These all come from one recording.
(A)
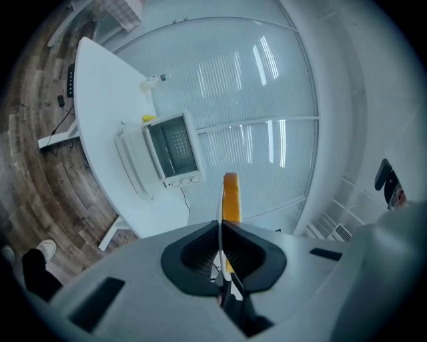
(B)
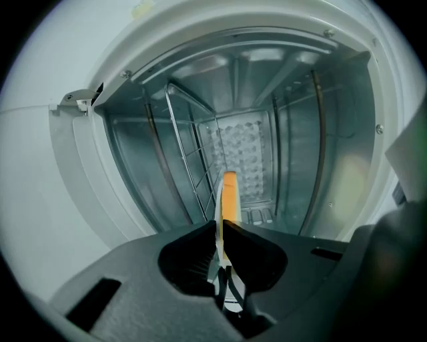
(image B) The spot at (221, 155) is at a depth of 11.1 inches.
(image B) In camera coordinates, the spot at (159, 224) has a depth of 4.3 inches.
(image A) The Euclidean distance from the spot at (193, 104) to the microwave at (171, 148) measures 14.6 inches.
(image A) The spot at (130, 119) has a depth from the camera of 14.6 inches.
